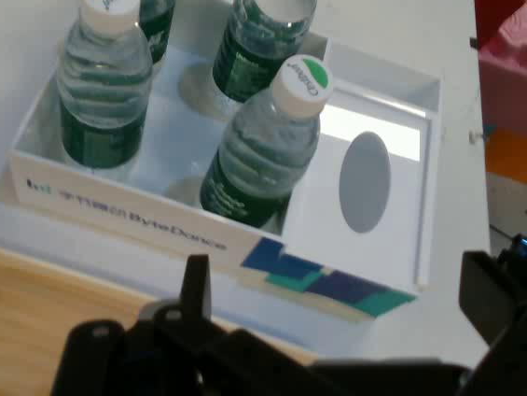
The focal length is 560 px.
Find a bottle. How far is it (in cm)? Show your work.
Position in the image: (267, 148)
Endpoints: (232, 121), (311, 156)
Apparent size = sqrt((311 - 232)^2 + (156 - 121)^2) = 86 px
True size: about 5.3 cm
Depth = focal length * true size / apparent size = 560 * 5.3 / 86 = 34.5 cm
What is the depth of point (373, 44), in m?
0.59
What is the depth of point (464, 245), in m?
0.50
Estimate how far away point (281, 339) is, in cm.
43.0
